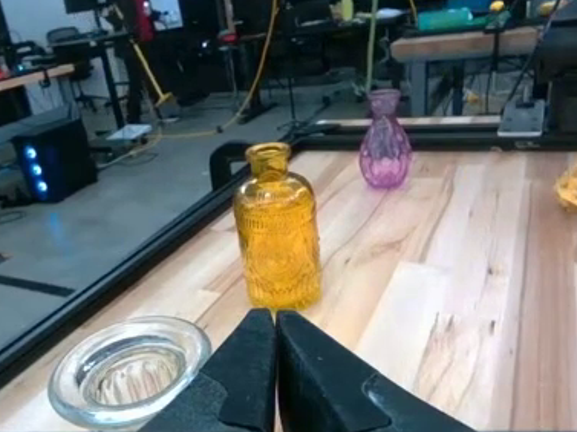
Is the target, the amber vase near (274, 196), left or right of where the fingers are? Right
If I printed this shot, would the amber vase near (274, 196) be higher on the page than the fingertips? Yes
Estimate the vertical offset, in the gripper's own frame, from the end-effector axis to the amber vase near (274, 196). 0.034m down
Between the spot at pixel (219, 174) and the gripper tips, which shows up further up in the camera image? The spot at pixel (219, 174)
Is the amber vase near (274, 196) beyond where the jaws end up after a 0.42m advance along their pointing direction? No
